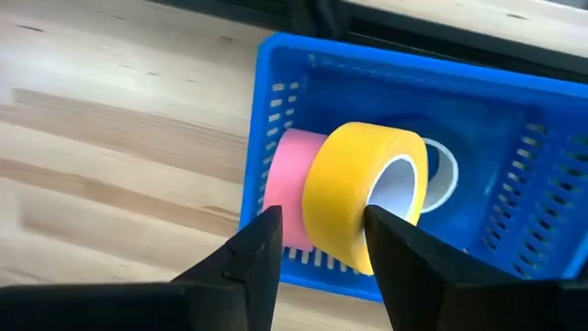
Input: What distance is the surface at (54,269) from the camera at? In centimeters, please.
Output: 23.8 centimeters.
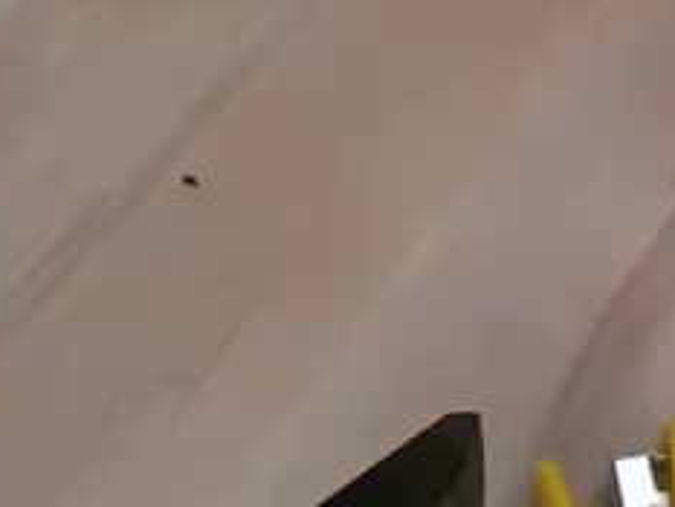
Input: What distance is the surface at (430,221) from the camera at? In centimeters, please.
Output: 16.2 centimeters.
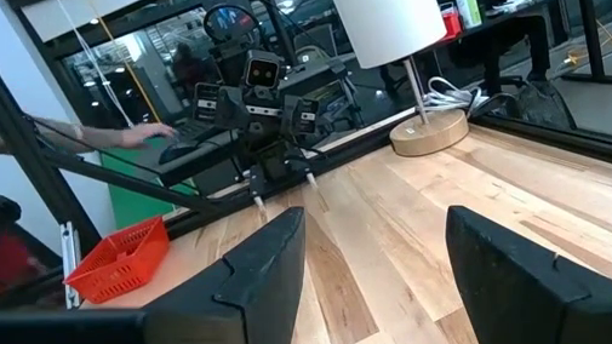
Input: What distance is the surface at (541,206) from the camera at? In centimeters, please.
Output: 40.0 centimeters.
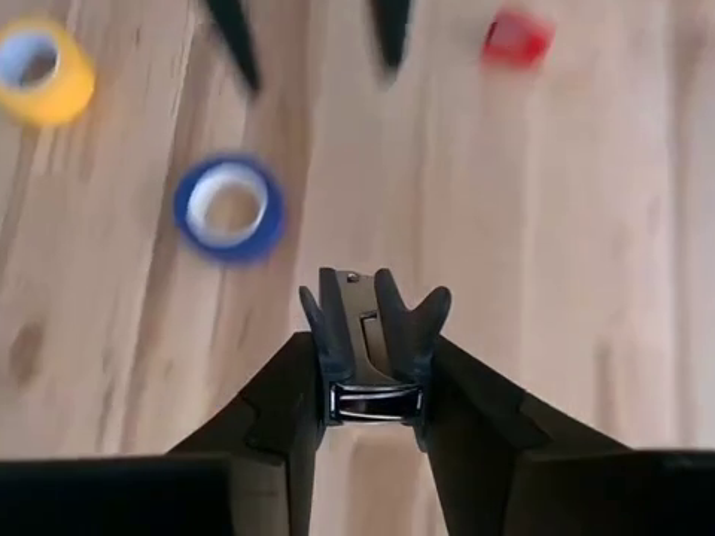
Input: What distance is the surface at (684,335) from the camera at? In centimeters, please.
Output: 28.9 centimeters.
